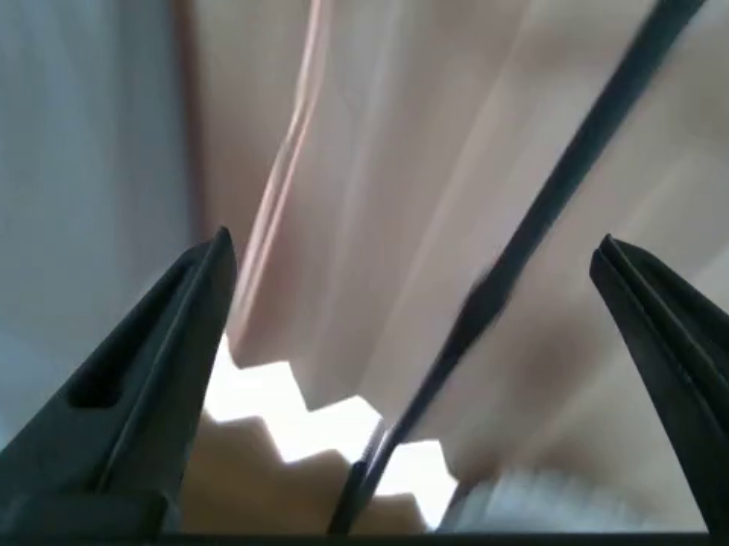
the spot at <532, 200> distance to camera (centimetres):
54.9
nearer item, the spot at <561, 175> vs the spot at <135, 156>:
spot at <561, 175>
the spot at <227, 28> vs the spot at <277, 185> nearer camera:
spot at <227, 28>
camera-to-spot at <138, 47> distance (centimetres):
52.9
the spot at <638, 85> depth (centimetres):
42.9
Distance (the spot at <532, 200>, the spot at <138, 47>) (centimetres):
45.7
